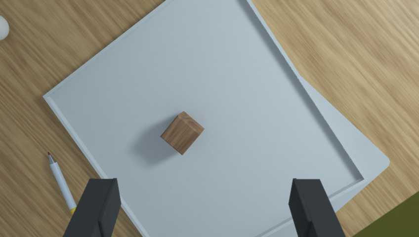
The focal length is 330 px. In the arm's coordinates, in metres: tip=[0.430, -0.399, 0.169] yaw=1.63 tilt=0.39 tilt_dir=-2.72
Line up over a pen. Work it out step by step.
Pen: pixel (62, 183)
Spot straight below the gripper: (236, 111)
Error right in the image: about -0.238 m
Error up in the image: about -0.105 m
Image right, in the arm's axes = (cos(yaw), sin(yaw)) = (cos(1.63), sin(1.63)) = (-0.059, 0.998)
Image up, in the arm's axes = (-sin(yaw), cos(yaw)) = (-0.998, -0.059)
Move = error right * image right + error up * image up = -0.238 * (-0.059, 0.998) + (-0.105) * (-0.998, -0.059) = (0.119, -0.231) m
Goal = tip + move = (0.430, -0.399) + (0.119, -0.231) = (0.549, -0.630) m
Length of the move = sqrt(0.119^2 + (-0.231)^2) = 0.260 m
Lined up before moving (within 0.02 m)? 0.260 >= 0.02, so no
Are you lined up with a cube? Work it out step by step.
Cube: pixel (182, 132)
Spot straight below the gripper: (236, 111)
Error right in the image: about -0.061 m
Error up in the image: about -0.021 m
Image right, in the arm's axes = (cos(yaw), sin(yaw)) = (cos(1.63), sin(1.63)) = (-0.059, 0.998)
Image up, in the arm's axes = (-sin(yaw), cos(yaw)) = (-0.998, -0.059)
Move = error right * image right + error up * image up = -0.061 * (-0.059, 0.998) + (-0.021) * (-0.998, -0.059) = (0.025, -0.060) m
Goal = tip + move = (0.430, -0.399) + (0.025, -0.060) = (0.455, -0.459) m
Length of the move = sqrt(0.025^2 + (-0.060)^2) = 0.065 m
Lined up (within 0.02 m)? 0.065 >= 0.02, so no
